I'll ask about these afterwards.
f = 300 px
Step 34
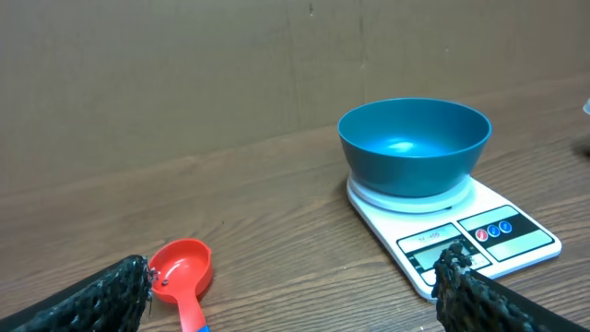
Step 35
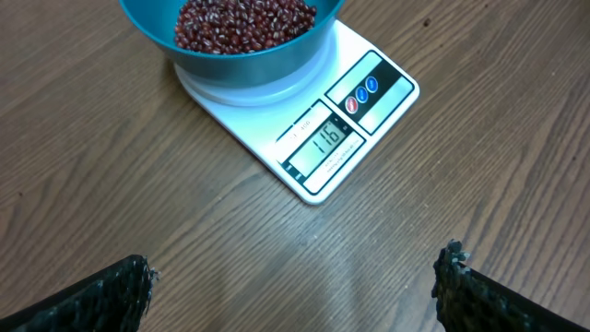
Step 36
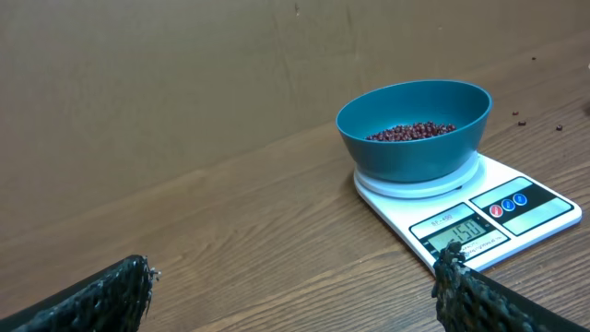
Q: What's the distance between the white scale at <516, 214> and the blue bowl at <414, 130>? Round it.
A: 16 centimetres
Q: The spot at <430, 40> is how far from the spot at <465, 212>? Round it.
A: 47 centimetres
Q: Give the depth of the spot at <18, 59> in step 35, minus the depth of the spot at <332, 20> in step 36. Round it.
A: -26 centimetres
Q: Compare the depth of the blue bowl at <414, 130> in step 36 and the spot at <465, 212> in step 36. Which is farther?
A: The blue bowl at <414, 130> in step 36
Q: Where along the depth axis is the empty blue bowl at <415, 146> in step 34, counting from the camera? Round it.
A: 42 centimetres
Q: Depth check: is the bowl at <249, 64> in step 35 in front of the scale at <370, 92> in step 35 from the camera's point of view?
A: Yep
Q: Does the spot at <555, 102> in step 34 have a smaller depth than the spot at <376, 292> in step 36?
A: Nope
